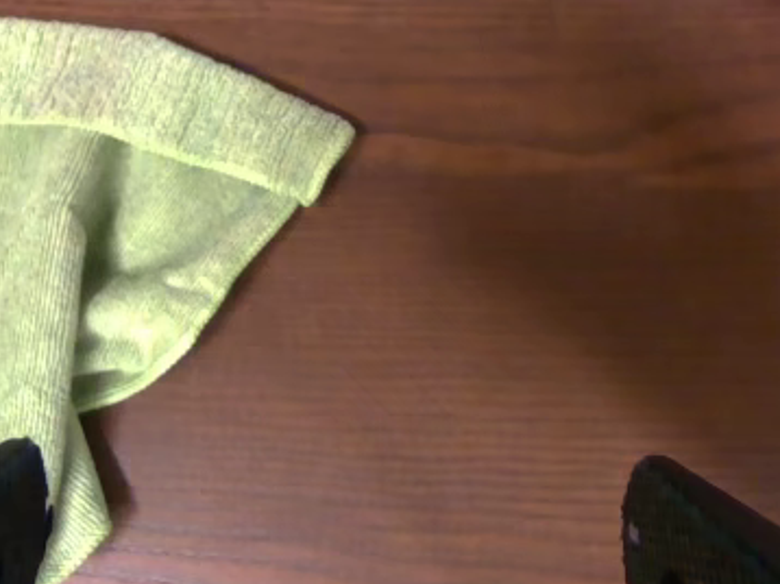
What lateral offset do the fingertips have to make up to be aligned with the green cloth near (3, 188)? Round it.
Left 15 cm

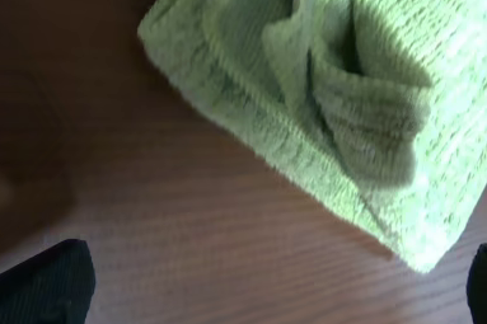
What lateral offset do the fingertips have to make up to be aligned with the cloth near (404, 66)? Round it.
Right 3 cm

